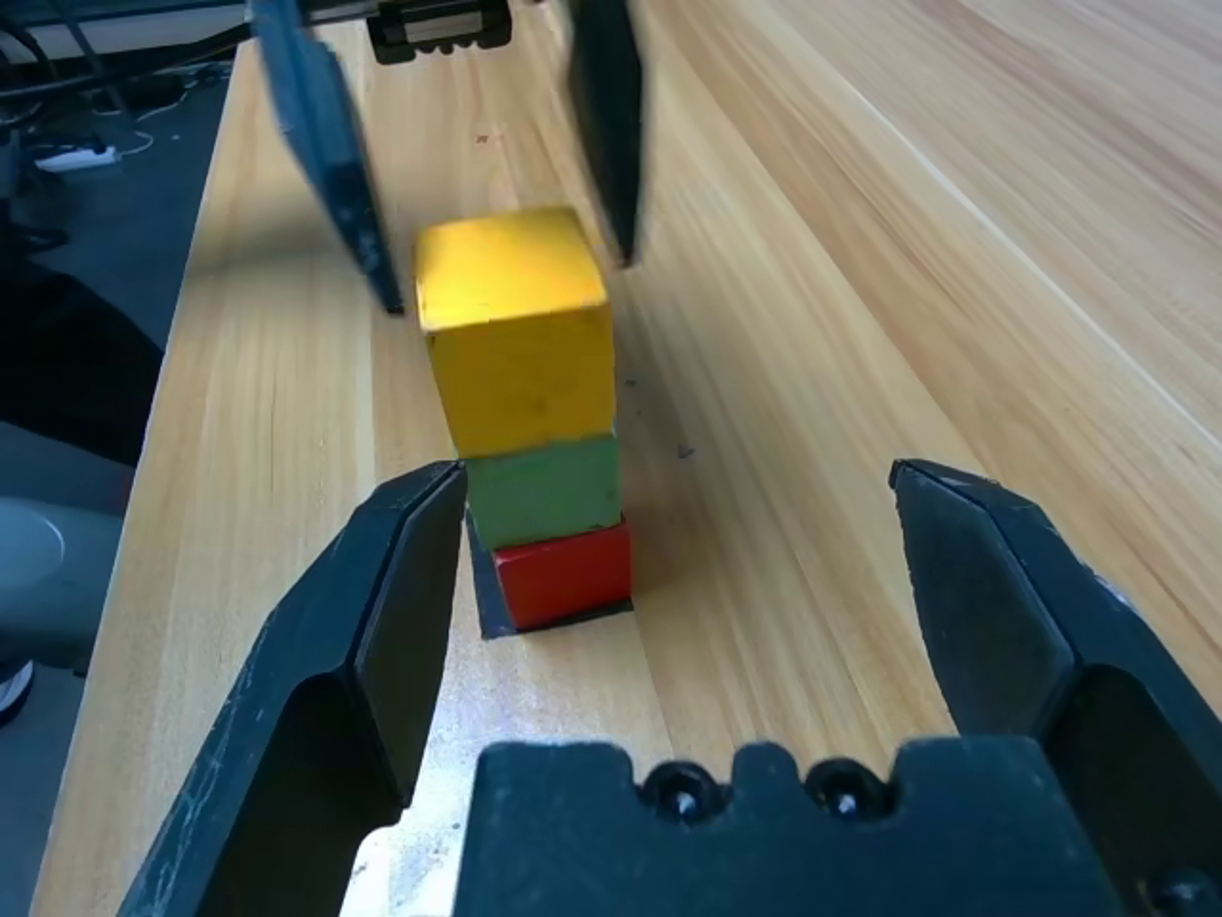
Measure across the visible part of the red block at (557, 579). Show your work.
Actual size ≈ 4.0 cm
Opposite edges: (503, 592), (631, 563)
Size in pixels = √((631 - 503)² + (592 - 563)²) = 131 px
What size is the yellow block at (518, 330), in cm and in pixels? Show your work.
Actual size ≈ 5.7 cm
Opposite edges: (495, 216), (541, 445)
Size in pixels = √((541 - 495)² + (445 - 216)²) = 234 px
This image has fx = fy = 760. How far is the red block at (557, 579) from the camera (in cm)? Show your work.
Distance = focal length · actual size / size in pixels = 760 · 4.0 / 131 = 23.2 cm
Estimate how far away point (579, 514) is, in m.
0.210
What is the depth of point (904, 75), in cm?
49.3
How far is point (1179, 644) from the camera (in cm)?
22.5
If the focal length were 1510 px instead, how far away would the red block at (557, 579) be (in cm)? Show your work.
Distance = focal length · actual size / size in pixels = 1510 · 4.0 / 131 = 46.1 cm
